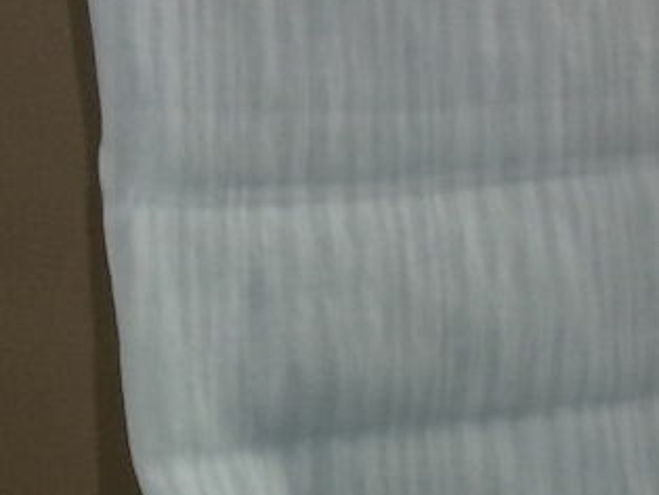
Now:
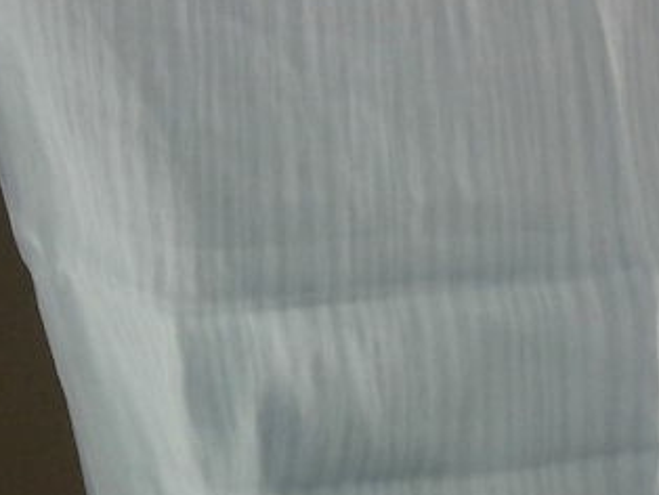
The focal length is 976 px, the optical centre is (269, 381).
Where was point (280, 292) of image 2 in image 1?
[475, 166]
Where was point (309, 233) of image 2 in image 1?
[510, 93]
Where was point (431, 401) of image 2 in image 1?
out of view
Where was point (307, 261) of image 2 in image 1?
[508, 127]
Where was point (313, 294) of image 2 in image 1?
[517, 168]
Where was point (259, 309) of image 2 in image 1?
[450, 187]
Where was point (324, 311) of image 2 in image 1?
[530, 189]
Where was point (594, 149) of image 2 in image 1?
out of view
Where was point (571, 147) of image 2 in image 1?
out of view
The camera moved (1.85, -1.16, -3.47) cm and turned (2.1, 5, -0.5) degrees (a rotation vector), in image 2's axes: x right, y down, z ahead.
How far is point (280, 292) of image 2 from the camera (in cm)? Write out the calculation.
In image 1: (475, 166)
Lens distortion: small
Without the rotation = (475, 166) rotated by (-2.1, -5, 0.5) degrees = (388, 207)
Disparity in x = 388 - 280 = 108 px
Pixels from centre = 388 - 269 = 119 px
Depth = (focal length * move right - pixels from centre * move ahead) / disparity = (976 * 1.85 - 119 * (-3.47)) / 108 = (1805.6 - (-412.93)) / 108 = 2218.53 / 108 = 20.5 cm
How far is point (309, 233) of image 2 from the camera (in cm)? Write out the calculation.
In image 1: (510, 93)
Lens distortion: small
Without the rotation = (510, 93) rotated by (-2.1, -5, 0.5) degrees = (422, 138)
Disparity in x = 422 - 309 = 113 px
Pixels from centre = 422 - 269 = 153 px
Depth = (focal length * move right - pixels from centre * move ahead) / disparity = (976 * 1.85 - 153 * (-3.47)) / 113 = (1805.6 - (-530.91)) / 113 = 2336.51 / 113 = 20.7 cm
